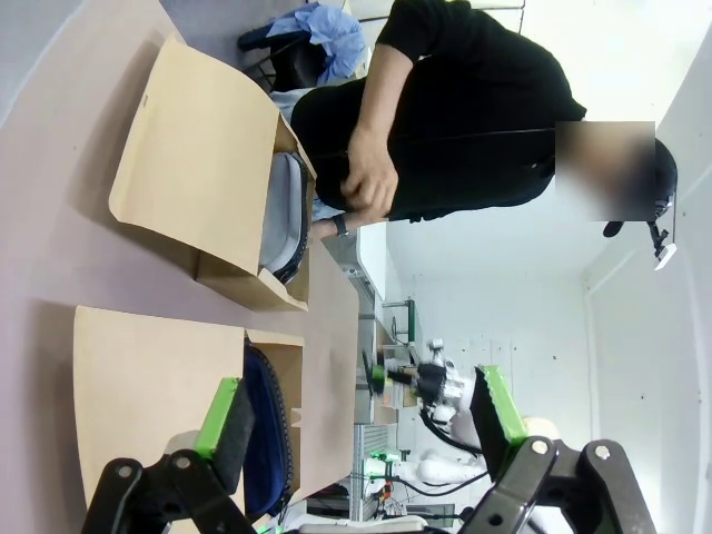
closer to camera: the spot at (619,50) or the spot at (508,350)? the spot at (619,50)
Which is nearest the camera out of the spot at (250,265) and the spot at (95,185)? the spot at (95,185)
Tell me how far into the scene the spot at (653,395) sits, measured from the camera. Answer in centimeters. 219.0 cm
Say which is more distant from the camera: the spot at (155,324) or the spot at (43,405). the spot at (155,324)
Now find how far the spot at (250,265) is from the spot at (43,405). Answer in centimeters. 26.2 cm
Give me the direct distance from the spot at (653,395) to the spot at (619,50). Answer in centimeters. 232.4 cm
